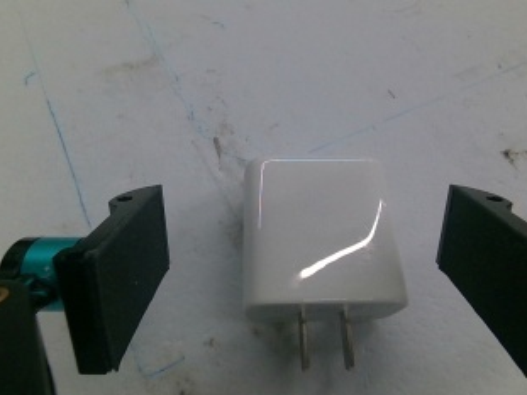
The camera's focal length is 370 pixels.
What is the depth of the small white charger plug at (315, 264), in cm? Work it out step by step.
Actual span: about 4.6 cm
Endpoints: (243, 264), (400, 264)
Span in the image = 400 - 243 = 157 px
Depth = focal length * actual span / span in the image = 370 * 4.6 / 157 = 10.8 cm
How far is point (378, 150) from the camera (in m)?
0.16
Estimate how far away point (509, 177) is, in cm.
15.6
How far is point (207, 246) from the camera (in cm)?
13.5
